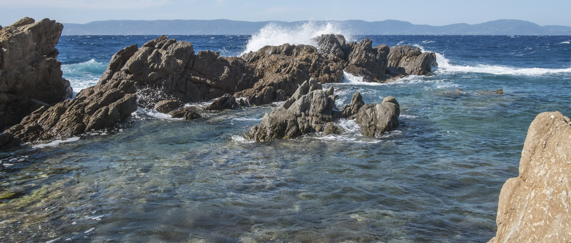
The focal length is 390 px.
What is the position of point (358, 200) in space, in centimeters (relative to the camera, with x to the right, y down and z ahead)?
(152, 165, 821)

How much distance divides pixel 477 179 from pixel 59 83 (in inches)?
660

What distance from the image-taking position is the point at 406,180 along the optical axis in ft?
31.2

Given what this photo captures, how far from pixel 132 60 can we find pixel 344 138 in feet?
37.6

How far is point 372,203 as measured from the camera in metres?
8.05

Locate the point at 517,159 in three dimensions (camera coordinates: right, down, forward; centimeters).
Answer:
(650, 107, 1108)

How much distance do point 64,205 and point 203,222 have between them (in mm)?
3063

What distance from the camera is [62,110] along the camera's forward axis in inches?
572

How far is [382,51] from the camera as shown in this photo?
33290mm

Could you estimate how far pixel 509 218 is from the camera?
427cm

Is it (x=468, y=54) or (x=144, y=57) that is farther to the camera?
(x=468, y=54)

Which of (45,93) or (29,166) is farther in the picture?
(45,93)

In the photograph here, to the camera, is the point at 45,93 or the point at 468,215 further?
the point at 45,93

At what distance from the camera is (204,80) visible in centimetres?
2105

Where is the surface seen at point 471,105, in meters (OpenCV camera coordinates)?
(9.17, -0.78, 19.47)

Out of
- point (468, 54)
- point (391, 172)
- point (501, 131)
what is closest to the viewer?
point (391, 172)

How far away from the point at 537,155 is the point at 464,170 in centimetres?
623

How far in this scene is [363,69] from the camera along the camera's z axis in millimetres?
30046

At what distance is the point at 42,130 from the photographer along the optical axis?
44.2 feet

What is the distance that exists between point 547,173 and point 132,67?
18.1 meters

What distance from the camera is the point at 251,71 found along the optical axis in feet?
77.7

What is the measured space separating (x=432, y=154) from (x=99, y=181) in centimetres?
909

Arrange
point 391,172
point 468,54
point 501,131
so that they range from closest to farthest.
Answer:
point 391,172, point 501,131, point 468,54
